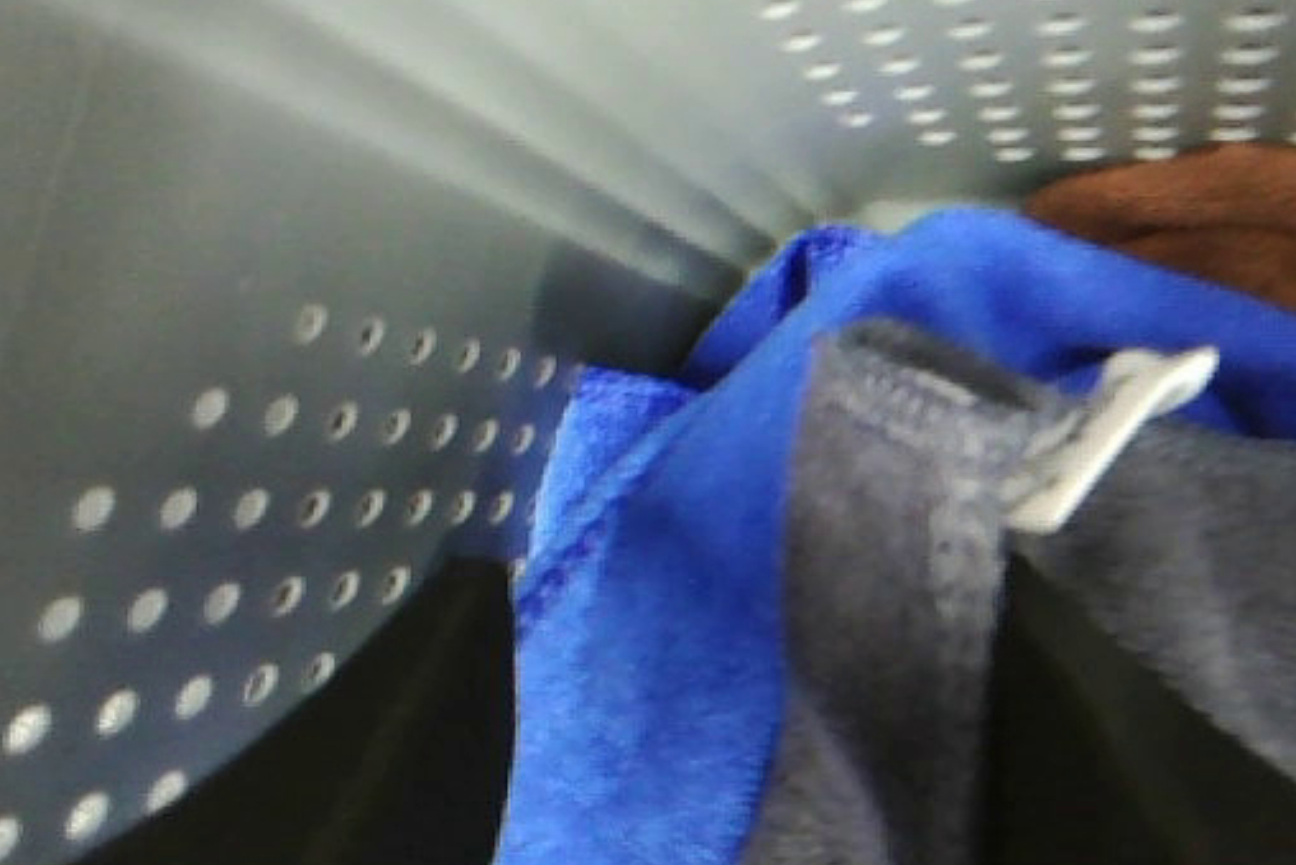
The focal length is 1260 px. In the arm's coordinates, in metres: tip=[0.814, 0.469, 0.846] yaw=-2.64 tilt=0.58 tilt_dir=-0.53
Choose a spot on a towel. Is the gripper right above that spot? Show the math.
Towel: pixel (909, 631)
Where the gripper would land: (768, 629)
Offset right in the image ≈ 0.017 m
Offset up in the image ≈ 0.001 m
Image right, in the arm's axes = (cos(yaw), sin(yaw)) = (cos(-2.64), sin(-2.64)) = (-0.877, -0.481)
Image up, in the arm's axes = (-sin(yaw), cos(yaw)) = (0.481, -0.877)
Move = offset right * image right + offset up * image up = 0.017 * (-0.877, -0.481) + 0.001 * (0.481, -0.877) = (-0.014, -0.009) m
New position = tip + move = (0.814, 0.469) + (-0.014, -0.009) = (0.800, 0.460) m
Length of the move = sqrt((-0.014)^2 + (-0.009)^2) = 0.017 m
Lined up (within 0.02 m)? 0.017 < 0.02, so yes
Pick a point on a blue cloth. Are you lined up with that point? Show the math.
Blue cloth: pixel (641, 682)
Where the gripper would land: (768, 629)
Offset right in the image ≈ -0.015 m
Offset up in the image ≈ -0.007 m
Image right, in the arm's axes = (cos(yaw), sin(yaw)) = (cos(-2.64), sin(-2.64)) = (-0.877, -0.481)
Image up, in the arm's axes = (-sin(yaw), cos(yaw)) = (0.481, -0.877)
Move = offset right * image right + offset up * image up = -0.015 * (-0.877, -0.481) + (-0.007) * (0.481, -0.877) = (0.010, 0.013) m
New position = tip + move = (0.814, 0.469) + (0.010, 0.013) = (0.824, 0.482) m
Length of the move = sqrt(0.010^2 + 0.013^2) = 0.016 m
Lined up (within 0.02 m)? 0.016 < 0.02, so yes
